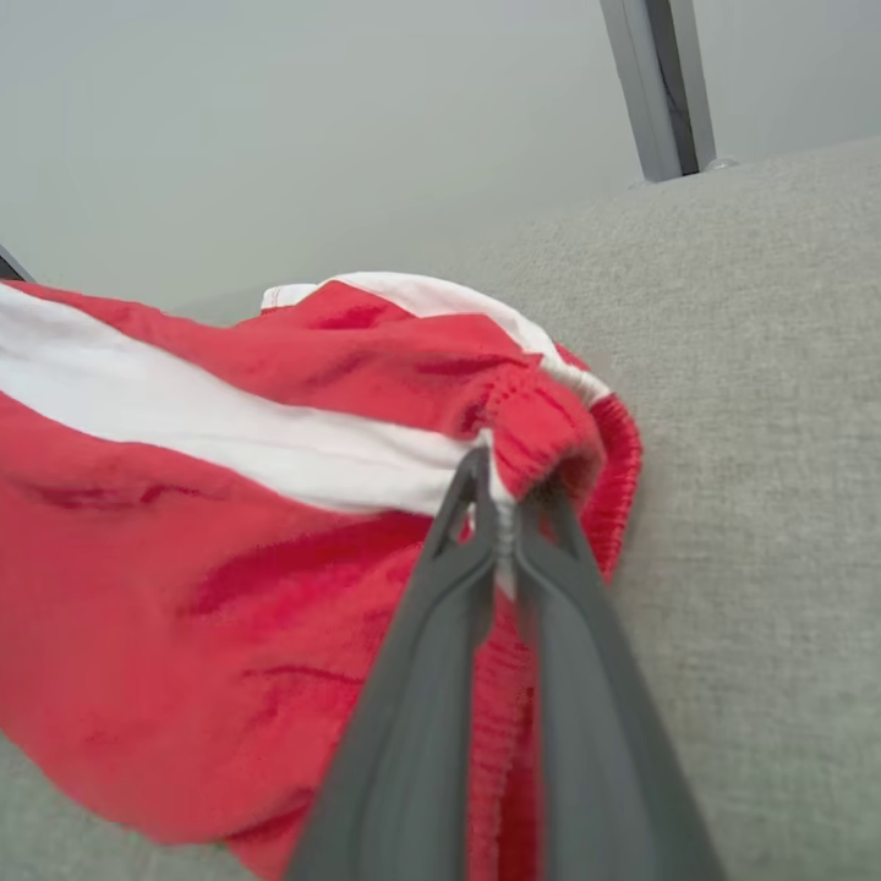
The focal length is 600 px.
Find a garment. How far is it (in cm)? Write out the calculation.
Pixel: (135, 485)
Edges: (168, 839), (203, 326)
Apparent size = sqrt((203 - 168)^2 + (839 - 326)^2) = 514 px
True size: about 13.0 cm
Distance from the camera = focal length * true size / apparent size = 600 * 13.0 / 514 = 15.2 cm
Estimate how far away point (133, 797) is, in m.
0.144
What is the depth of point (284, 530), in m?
0.138
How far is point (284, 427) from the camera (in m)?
0.146
